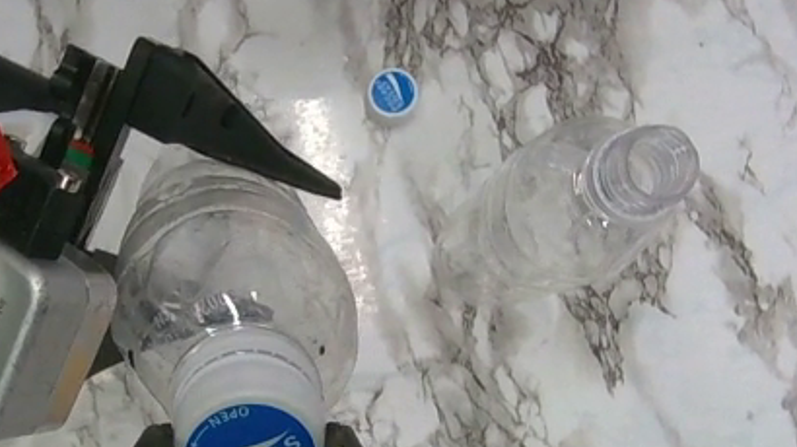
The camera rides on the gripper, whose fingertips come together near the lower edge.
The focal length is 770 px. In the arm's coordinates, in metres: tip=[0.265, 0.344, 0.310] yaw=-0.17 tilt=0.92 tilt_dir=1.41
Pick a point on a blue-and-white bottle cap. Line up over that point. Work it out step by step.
Blue-and-white bottle cap: pixel (391, 92)
Spot straight below the gripper: (255, 441)
Error right in the picture: about 0.063 m
Error up in the picture: about 0.175 m
Picture right, in the arm's axes = (cos(yaw), sin(yaw)) = (cos(-0.17), sin(-0.17)) = (0.986, -0.169)
Picture up, in the arm's axes = (-sin(yaw), cos(yaw)) = (0.169, 0.986)
Move = error right * picture right + error up * picture up = 0.063 * (0.986, -0.169) + 0.175 * (0.169, 0.986) = (0.092, 0.162) m
Target = tip + move = (0.265, 0.344) + (0.092, 0.162) = (0.357, 0.506) m
Length of the move = sqrt(0.092^2 + 0.162^2) = 0.186 m
Lined up before the move (within 0.02 m)? 0.186 >= 0.02, so no
